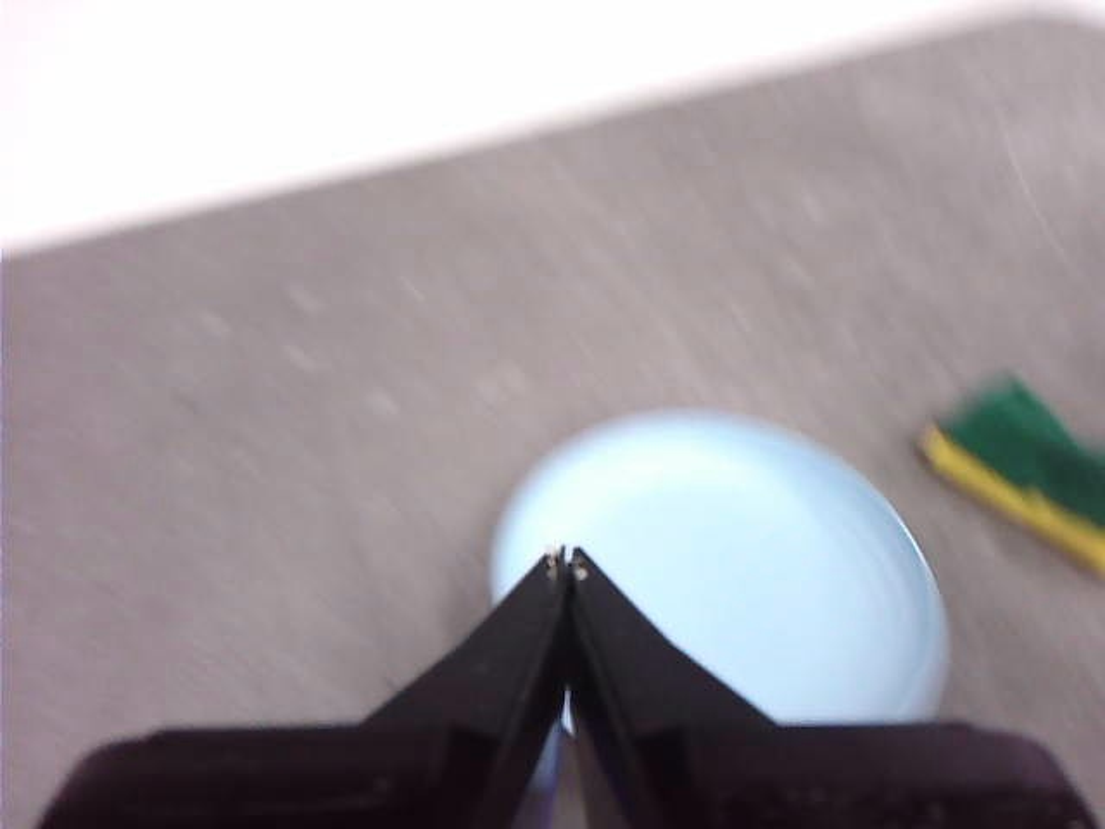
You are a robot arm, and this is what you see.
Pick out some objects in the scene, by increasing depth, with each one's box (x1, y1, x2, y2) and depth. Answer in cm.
- light blue plate: [490, 411, 948, 722], 40.0 cm
- green and yellow sponge: [920, 378, 1105, 575], 41.3 cm

